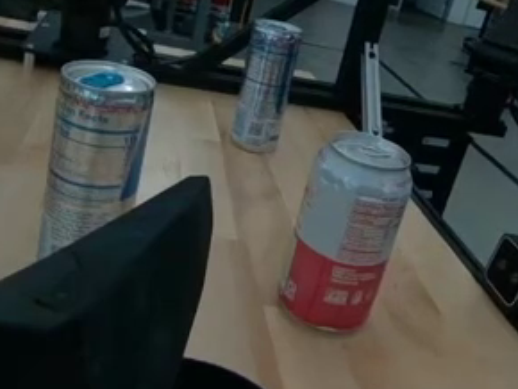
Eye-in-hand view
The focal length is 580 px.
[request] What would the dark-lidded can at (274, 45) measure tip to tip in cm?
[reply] 14.2 cm
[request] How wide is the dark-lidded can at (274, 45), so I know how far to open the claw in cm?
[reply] 4.7 cm
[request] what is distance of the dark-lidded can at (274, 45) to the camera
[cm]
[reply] 59.9 cm
